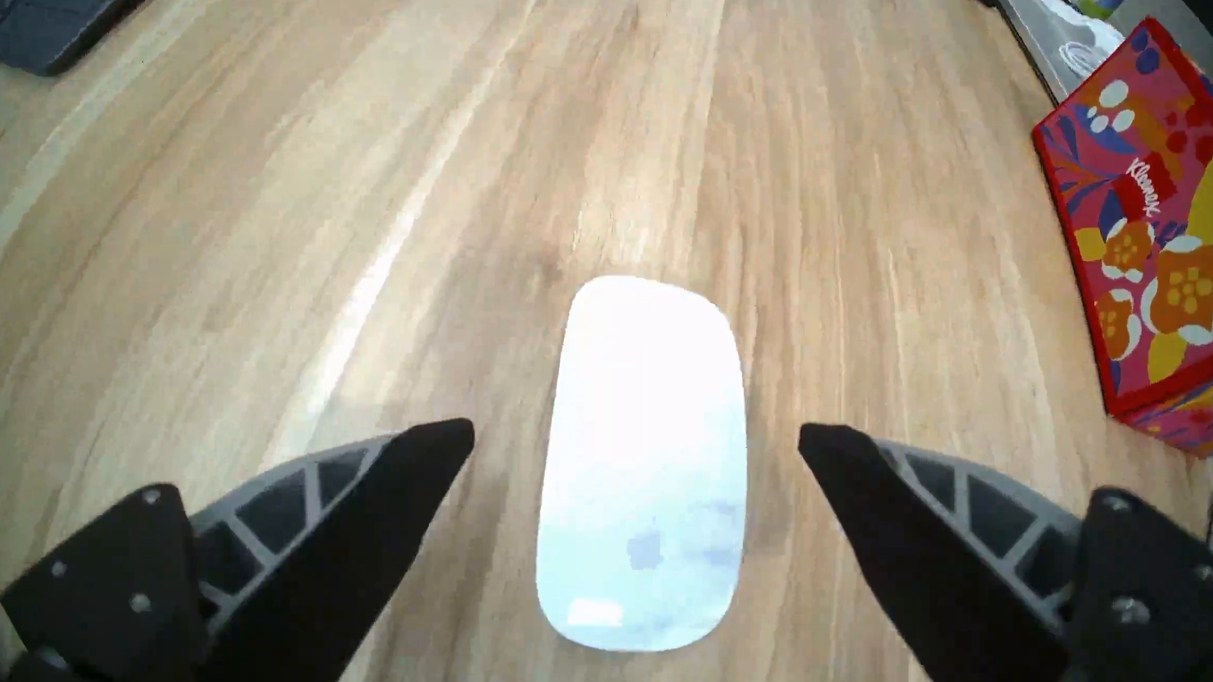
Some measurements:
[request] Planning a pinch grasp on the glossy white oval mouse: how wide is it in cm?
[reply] 6.5
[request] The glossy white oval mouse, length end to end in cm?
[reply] 11.8
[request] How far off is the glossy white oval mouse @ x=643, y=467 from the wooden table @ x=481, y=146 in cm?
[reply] 13.7
